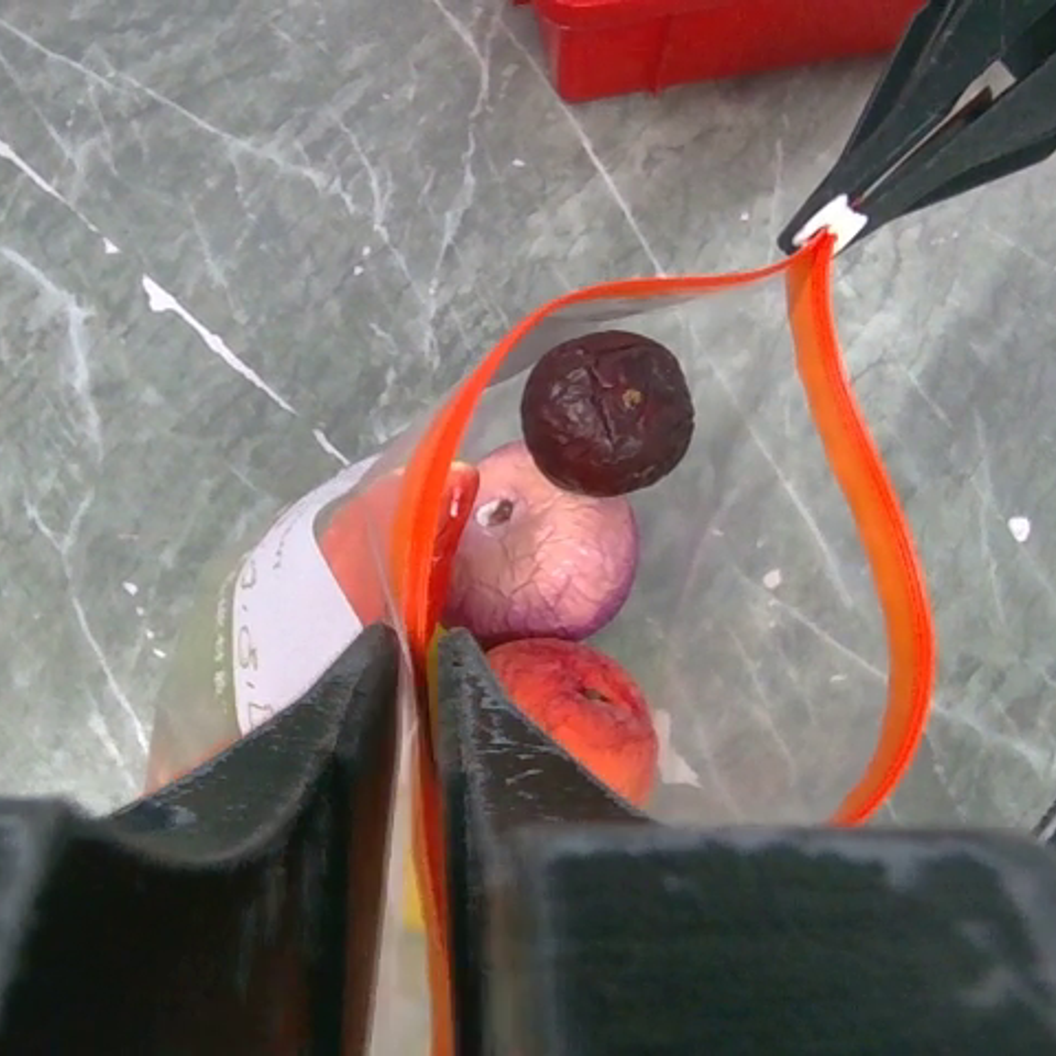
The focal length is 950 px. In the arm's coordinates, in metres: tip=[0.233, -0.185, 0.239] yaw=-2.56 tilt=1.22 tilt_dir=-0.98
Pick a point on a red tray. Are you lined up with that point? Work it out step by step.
Red tray: pixel (628, 45)
Spot straight below the gripper: (455, 771)
Error right in the image ≈ 0.074 m
Error up in the image ≈ 0.309 m
Image right, in the arm's axes = (cos(yaw), sin(yaw)) = (cos(-2.56), sin(-2.56)) = (-0.836, -0.549)
Image up, in the arm's axes = (-sin(yaw), cos(yaw)) = (0.549, -0.836)
Move = error right × image right + error up × image up = 0.074 × (-0.836, -0.549) + 0.309 × (0.549, -0.836) = (0.108, -0.299) m
New position = tip + move = (0.233, -0.185) + (0.108, -0.299) = (0.341, -0.484) m
Length of the move = √(0.108² + (-0.299)²) = 0.318 m
Lined up (within 0.02 m)? 0.318 ≥ 0.02, so no
